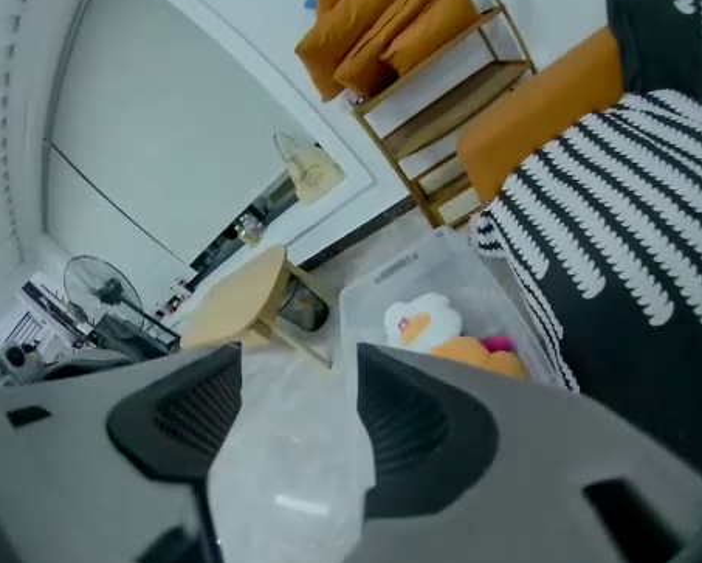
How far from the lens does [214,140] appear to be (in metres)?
1.079

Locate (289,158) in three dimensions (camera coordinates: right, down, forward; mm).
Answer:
(-335, -693, 1171)

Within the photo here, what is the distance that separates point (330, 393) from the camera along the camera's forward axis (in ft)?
3.293

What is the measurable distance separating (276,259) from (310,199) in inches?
20.53

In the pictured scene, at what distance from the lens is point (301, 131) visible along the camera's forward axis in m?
1.083

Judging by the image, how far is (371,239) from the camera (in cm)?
144.4

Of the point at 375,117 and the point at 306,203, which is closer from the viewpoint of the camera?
the point at 375,117

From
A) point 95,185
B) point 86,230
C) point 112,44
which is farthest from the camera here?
point 86,230

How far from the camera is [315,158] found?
3.744ft

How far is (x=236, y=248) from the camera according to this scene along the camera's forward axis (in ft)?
6.006

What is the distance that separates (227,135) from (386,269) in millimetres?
1183

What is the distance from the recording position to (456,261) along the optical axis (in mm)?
771

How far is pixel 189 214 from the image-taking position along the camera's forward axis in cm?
146.5

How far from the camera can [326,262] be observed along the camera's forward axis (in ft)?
5.291

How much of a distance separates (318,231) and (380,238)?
38.5 cm

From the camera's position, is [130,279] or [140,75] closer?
[140,75]

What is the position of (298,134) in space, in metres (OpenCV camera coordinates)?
(-0.265, -0.806, 1.097)

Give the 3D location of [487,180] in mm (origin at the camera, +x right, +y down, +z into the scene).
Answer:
(347, -229, 527)

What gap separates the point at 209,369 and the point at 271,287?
0.839 meters

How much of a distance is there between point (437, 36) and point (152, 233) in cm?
237.9

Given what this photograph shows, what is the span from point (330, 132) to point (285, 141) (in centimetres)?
29.7

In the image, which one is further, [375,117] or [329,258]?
[329,258]

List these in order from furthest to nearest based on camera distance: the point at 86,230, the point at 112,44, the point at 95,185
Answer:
the point at 86,230, the point at 95,185, the point at 112,44
